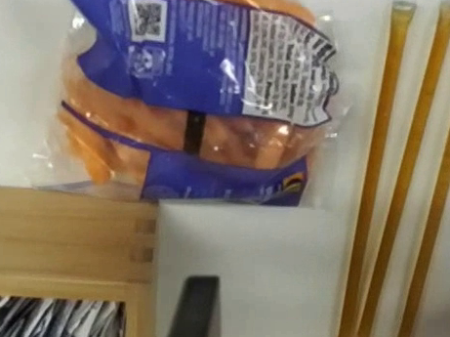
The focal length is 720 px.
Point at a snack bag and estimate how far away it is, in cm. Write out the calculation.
Pixel: (198, 109)
Edges: (62, 69), (338, 85)
Span in pixels = √((338 - 62)² + (85 - 69)²) = 276 px
True span ≈ 9.4 cm
Distance from the camera = focal length · true span / span in pixels = 720 · 9.4 / 276 = 24.5 cm
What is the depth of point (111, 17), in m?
0.23
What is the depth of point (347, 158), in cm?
29.1
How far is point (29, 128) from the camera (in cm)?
27.1
